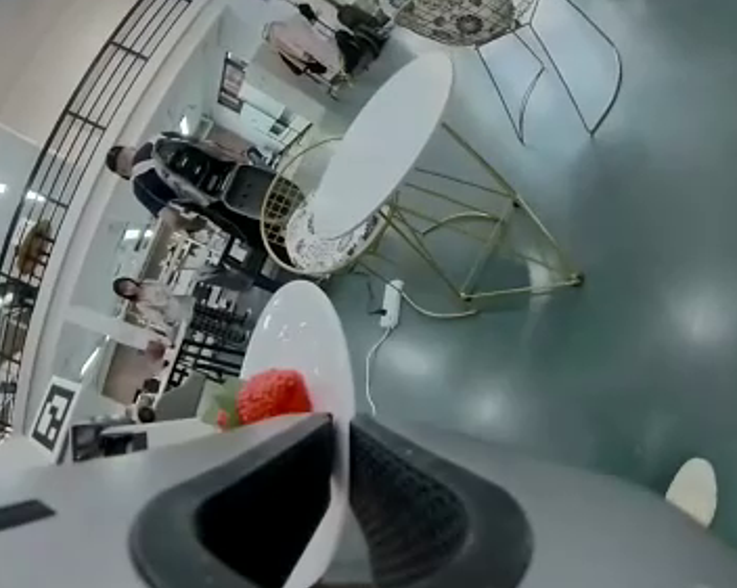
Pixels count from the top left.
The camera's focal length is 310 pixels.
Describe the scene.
A tilted wide-angle view shows an indoor room with a shiny grey-green floor, a white oval-looking tabletop on gold metal legs, and wire chairs. In front, a dark gripper is at a glossy white object, next to a red strawberry-like item with green leaves. People and more furniture are visible in the background.
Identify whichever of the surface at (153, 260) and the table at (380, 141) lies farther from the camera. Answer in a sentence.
Between the surface at (153, 260) and the table at (380, 141), the object deeper in the scene is the surface at (153, 260).
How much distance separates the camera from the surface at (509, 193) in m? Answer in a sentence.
The distance from the camera to the surface at (509, 193) is 1.1 metres.
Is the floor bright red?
No, it's grey-green.
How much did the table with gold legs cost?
I can't tell its price from the photo.
